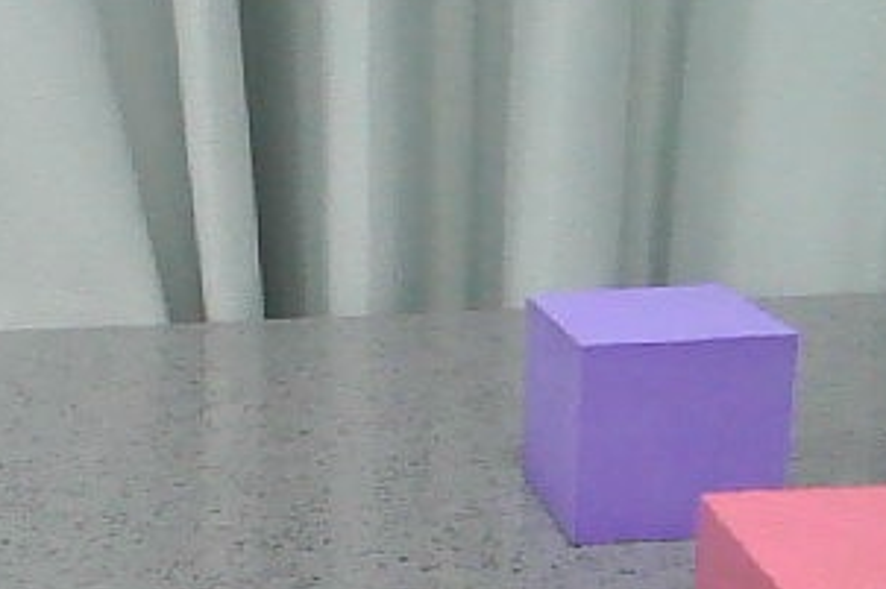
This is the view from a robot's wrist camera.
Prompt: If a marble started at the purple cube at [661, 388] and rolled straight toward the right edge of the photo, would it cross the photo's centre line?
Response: no

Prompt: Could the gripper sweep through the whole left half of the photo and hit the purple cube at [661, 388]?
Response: no

